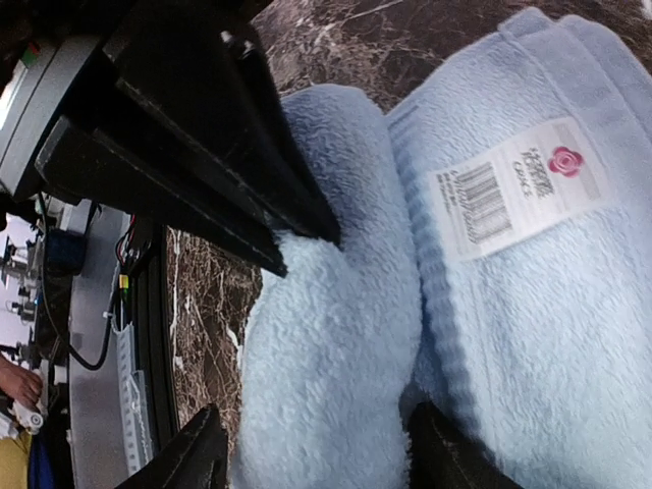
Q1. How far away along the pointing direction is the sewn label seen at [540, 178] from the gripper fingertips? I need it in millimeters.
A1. 15 millimeters from the fingertips.

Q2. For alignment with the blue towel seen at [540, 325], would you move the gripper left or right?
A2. Right for the blue towel seen at [540, 325].

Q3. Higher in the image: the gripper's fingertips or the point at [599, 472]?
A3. In the image, the gripper's fingertips appear higher than the point at [599, 472].

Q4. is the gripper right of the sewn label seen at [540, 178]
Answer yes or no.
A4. no

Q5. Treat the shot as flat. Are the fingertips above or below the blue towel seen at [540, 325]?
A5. In the shot, the fingertips are below the blue towel seen at [540, 325].

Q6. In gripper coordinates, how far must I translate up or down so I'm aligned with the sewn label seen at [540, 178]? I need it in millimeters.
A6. Shift 70 millimeters up.

